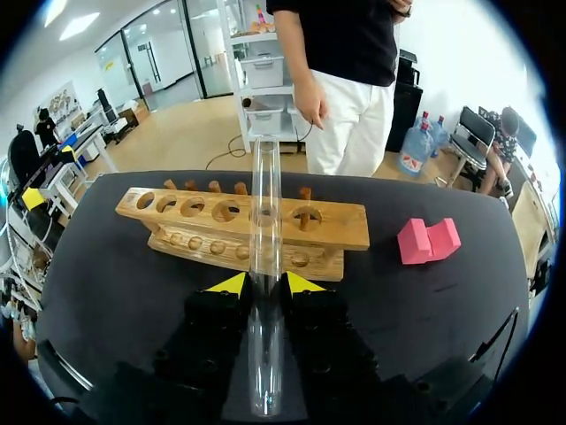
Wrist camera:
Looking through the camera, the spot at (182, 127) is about two hundred eighteen centimetres away.
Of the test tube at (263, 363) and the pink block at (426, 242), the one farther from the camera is the pink block.
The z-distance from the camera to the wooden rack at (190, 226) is thirteen centimetres.
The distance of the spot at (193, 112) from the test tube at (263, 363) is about three hundred fifteen centimetres.
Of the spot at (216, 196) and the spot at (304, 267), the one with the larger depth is the spot at (304, 267).
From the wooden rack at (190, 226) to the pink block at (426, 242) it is twenty-four centimetres.
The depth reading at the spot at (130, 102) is two hundred fifty-one centimetres.
